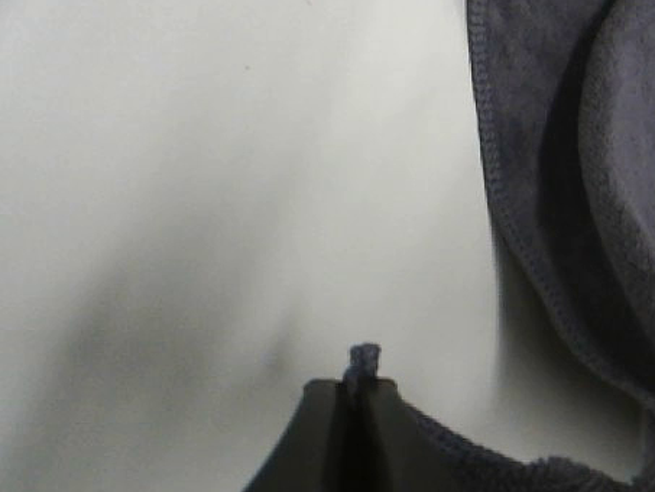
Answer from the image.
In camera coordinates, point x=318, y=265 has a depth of 19.1 cm.
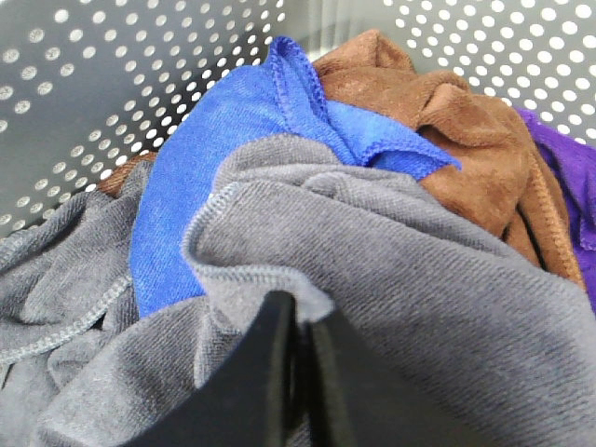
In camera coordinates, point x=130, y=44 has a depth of 18.1 cm.
